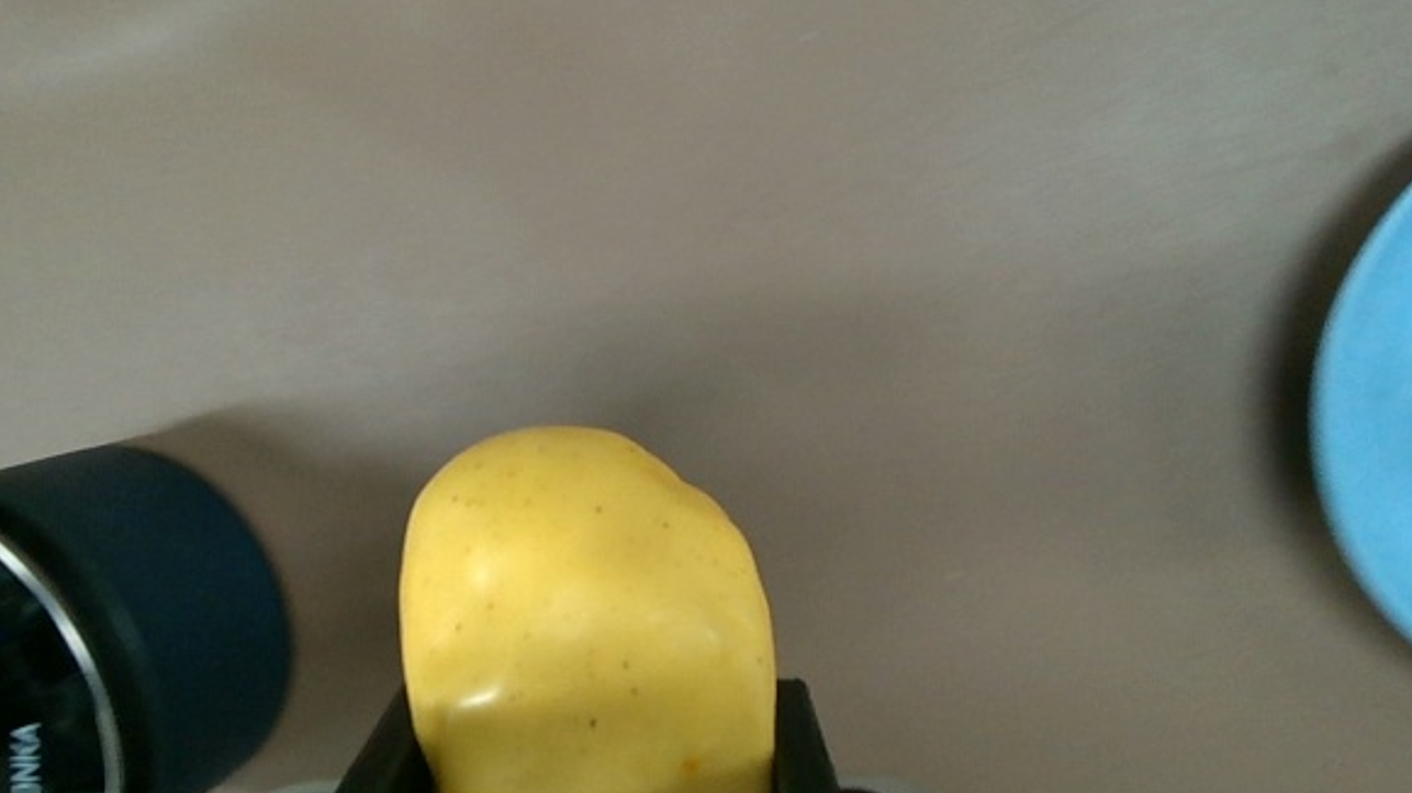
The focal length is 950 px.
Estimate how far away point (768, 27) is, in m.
0.313
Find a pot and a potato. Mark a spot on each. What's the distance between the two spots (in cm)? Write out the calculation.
Pot: at (79, 645), depth ≈ 29.8 cm
Potato: at (590, 706), depth ≈ 12.9 cm
Gap across the image ≈ 18.1 cm
Depth gap = 29.8 - 12.9 = 16.9 cm
Distance = √(gap across the image² + depth gap²) = √(18.1² + 16.9²) = 24.8 cm
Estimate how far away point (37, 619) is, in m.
0.305
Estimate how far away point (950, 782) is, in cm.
33.1
